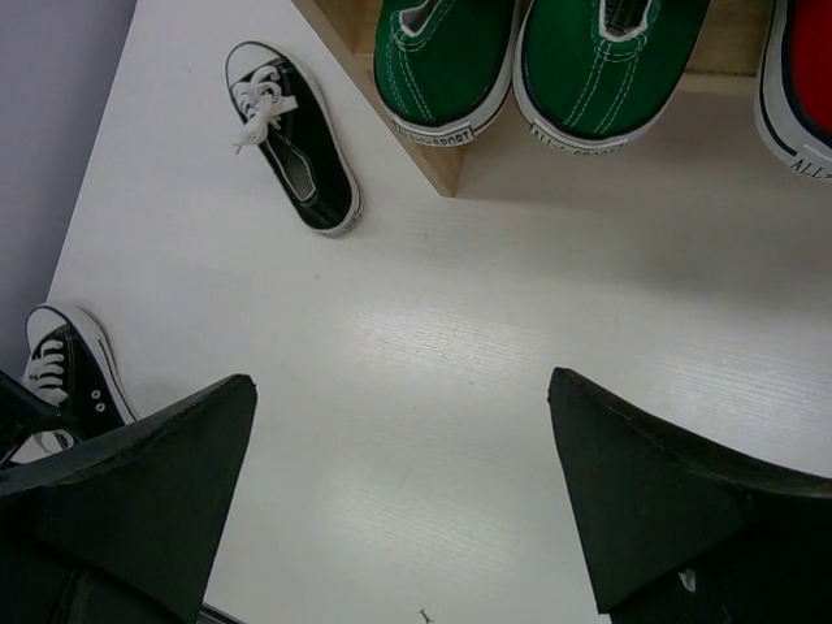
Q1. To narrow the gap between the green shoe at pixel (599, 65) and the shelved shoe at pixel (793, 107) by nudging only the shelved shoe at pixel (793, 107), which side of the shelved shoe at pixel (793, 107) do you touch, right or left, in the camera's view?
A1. right

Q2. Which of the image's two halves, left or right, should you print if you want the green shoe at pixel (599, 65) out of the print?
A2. left

